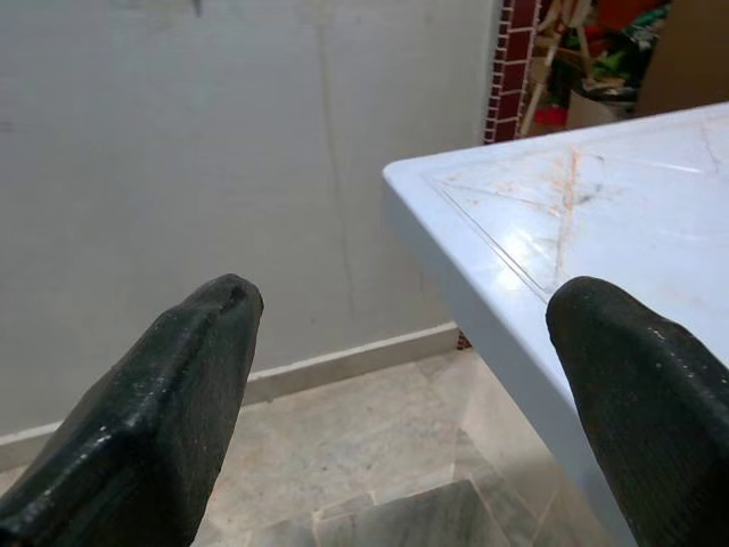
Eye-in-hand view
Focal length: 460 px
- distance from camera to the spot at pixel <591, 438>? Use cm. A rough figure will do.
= 9
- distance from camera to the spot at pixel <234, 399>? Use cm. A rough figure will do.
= 8
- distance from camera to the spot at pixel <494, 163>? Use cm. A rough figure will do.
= 41
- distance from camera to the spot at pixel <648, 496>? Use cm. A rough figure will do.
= 7
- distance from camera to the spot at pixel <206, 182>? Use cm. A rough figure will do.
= 81
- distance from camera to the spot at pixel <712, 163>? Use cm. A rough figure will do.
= 40
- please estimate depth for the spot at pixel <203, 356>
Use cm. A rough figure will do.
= 7
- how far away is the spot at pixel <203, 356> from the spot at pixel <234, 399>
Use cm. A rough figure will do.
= 2
